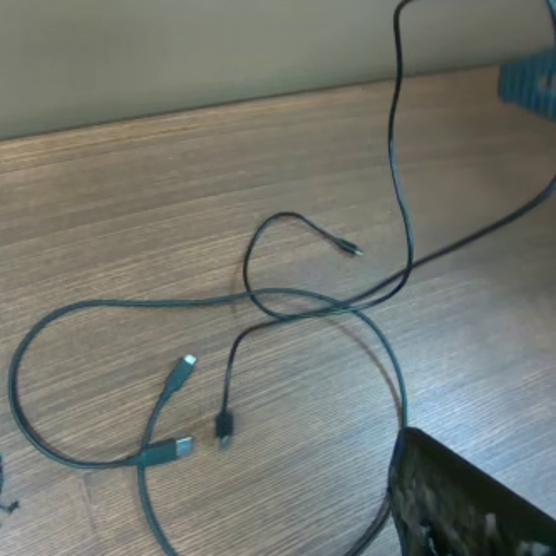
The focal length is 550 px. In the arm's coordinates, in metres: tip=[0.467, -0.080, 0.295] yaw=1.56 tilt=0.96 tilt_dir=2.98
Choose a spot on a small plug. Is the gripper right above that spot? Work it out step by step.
Small plug: pixel (225, 419)
Where the gripper would land: (102, 519)
Offset right in the image ≈ 0.085 m
Offset up in the image ≈ 0.070 m
Image right, in the arm's axes = (cos(yaw), sin(yaw)) = (cos(1.56), sin(1.56)) = (0.011, 1.000)
Image up, in the arm's axes = (-sin(yaw), cos(yaw)) = (-1.000, 0.011)
Move = offset right · image right + offset up · image up = 0.085 · (0.011, 1.000) + 0.070 · (-1.000, 0.011) = (-0.069, 0.086) m
Target = tip + move = (0.467, -0.080) + (-0.069, 0.086) = (0.398, 0.006) m
Length of the move = √((-0.069)² + 0.086²) = 0.110 m
Lined up (within 0.02 m)? 0.110 ≥ 0.02, so no
